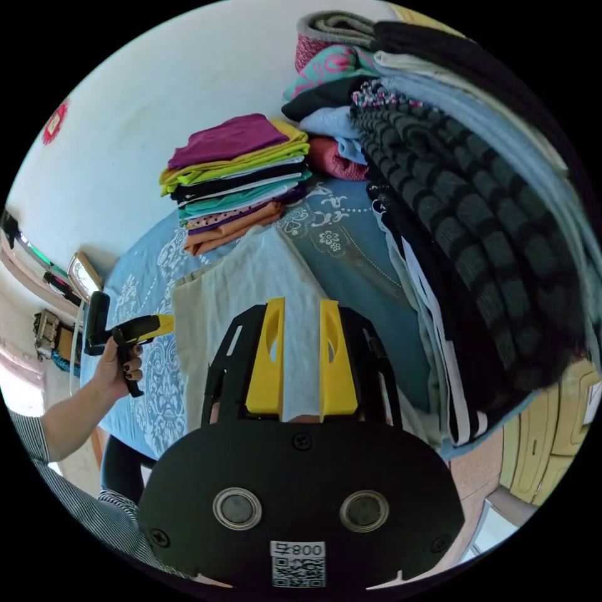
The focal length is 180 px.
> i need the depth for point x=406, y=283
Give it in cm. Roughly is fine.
34
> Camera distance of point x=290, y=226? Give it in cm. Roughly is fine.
52
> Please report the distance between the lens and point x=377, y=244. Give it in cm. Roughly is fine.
41
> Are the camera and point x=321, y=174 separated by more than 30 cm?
Yes
